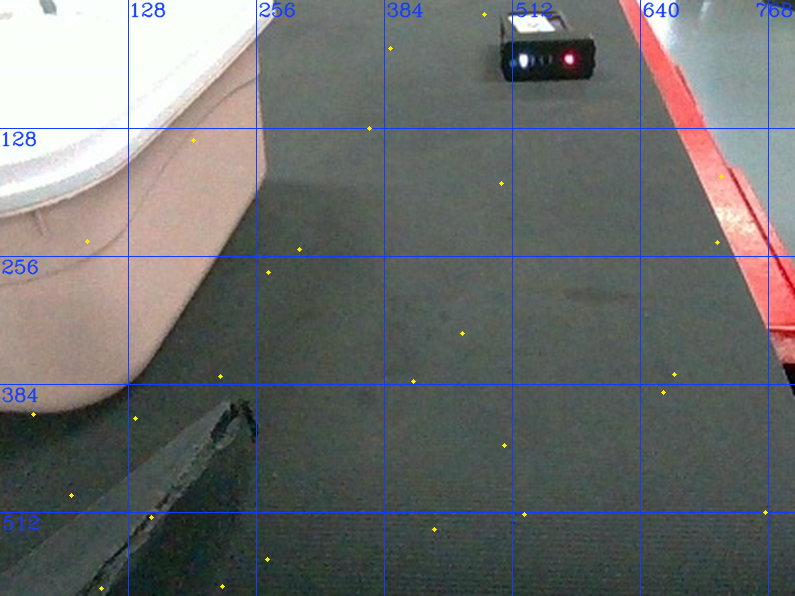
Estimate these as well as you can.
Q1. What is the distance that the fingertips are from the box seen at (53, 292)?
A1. About 12.5 inches

